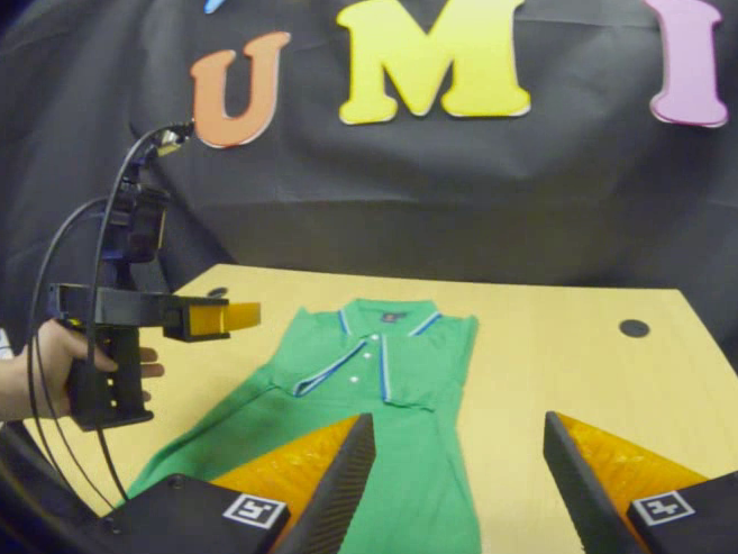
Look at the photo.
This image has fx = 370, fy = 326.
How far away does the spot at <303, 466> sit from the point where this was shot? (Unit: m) Somewhere near 0.107 meters.
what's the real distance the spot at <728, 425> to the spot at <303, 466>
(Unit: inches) 18.8 inches
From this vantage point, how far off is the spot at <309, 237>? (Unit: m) 0.786 meters, roughly.
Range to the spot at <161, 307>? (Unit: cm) I'd say 24.0 centimeters.
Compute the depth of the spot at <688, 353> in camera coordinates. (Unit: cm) Close to 37.0 centimeters.
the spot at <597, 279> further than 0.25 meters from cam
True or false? True.
